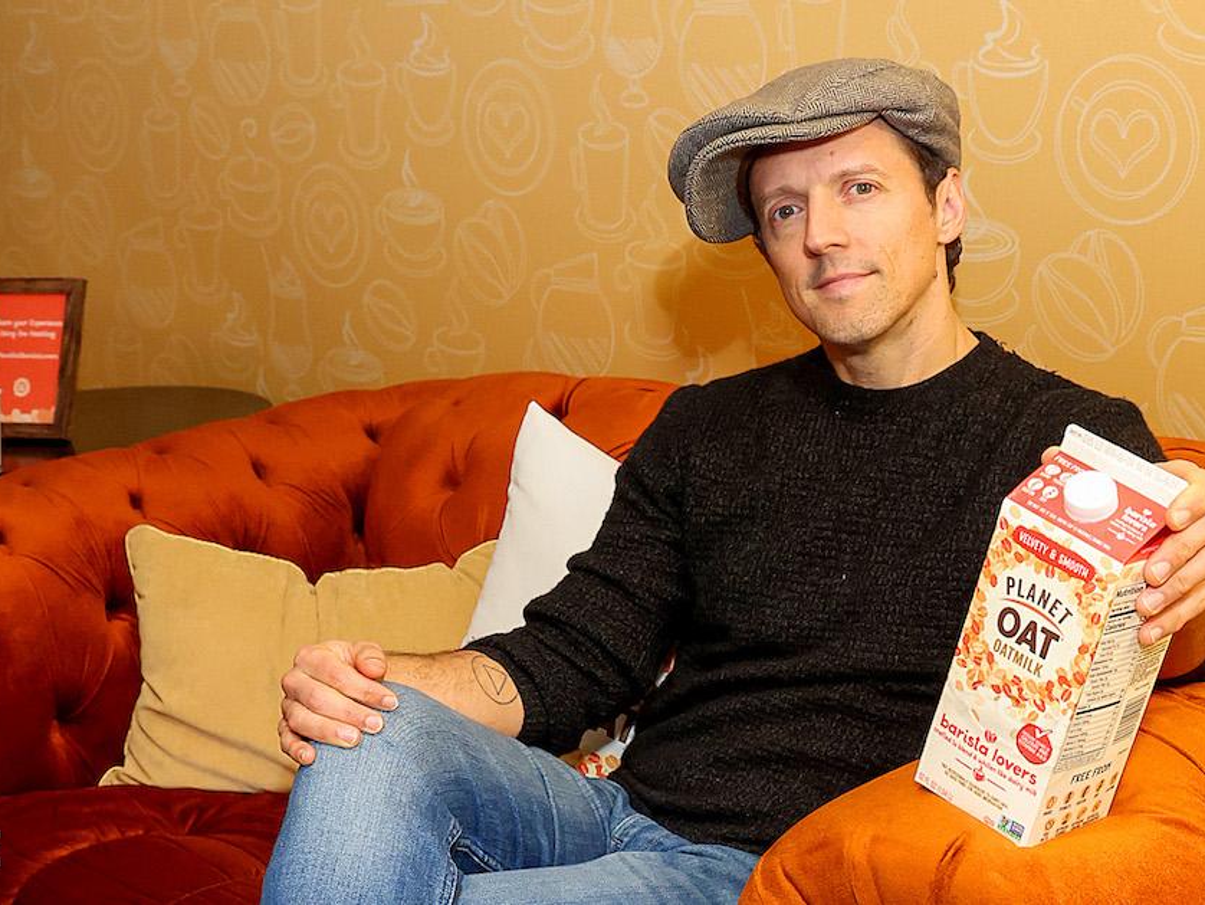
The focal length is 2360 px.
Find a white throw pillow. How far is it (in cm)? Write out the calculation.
Position in the image: (542, 518)
Edge pixels: (496, 632), (574, 432)
Apparent size = √((574 - 496)² + (632 - 432)²) = 215 px
True size ≈ 20.0 cm
Distance = focal length × true size / apparent size = 2360 × 20.0 / 215 = 219.5 cm
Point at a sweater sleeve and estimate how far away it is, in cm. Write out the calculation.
Position in the image: (607, 597)
Edge pixels: (541, 747), (696, 390)
Apparent size = √((696 - 541)² + (747 - 390)²) = 389 px
True size ≈ 32.9 cm
Distance = focal length × true size / apparent size = 2360 × 32.9 / 389 = 199.6 cm
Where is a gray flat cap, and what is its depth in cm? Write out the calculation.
Position in the image: (801, 121)
Edge pixels: (667, 177), (939, 79)
Apparent size = √((939 - 667)² + (177 - 79)²) = 289 px
True size ≈ 23.3 cm
Distance = focal length × true size / apparent size = 2360 × 23.3 / 289 = 190.3 cm
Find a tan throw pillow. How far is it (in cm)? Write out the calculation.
Position in the image: (252, 649)
Edge pixels: (99, 781), (493, 543)
Apparent size = √((493 - 99)² + (781 - 543)²) = 460 px
True size ≈ 43.4 cm
Distance = focal length × true size / apparent size = 2360 × 43.4 / 460 = 222.7 cm
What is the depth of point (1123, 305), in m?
2.144
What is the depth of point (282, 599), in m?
2.251
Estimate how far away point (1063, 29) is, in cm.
212.7
